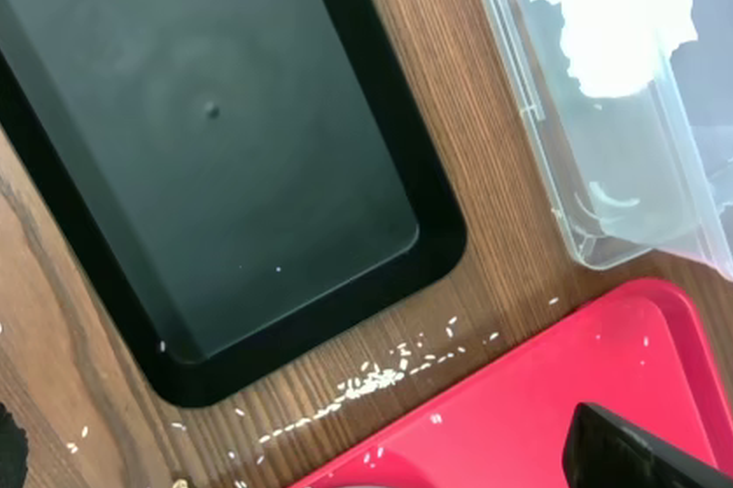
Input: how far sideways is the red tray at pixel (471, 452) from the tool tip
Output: Roughly 117 mm right.
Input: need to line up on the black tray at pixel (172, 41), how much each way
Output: I'd say 65 mm left and 31 mm up.
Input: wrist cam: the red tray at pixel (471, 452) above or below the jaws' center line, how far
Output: That's 224 mm down, gripper frame.
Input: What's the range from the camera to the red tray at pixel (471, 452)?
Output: Depth: 375 mm.
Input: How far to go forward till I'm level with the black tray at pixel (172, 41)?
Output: Looks like 246 mm.
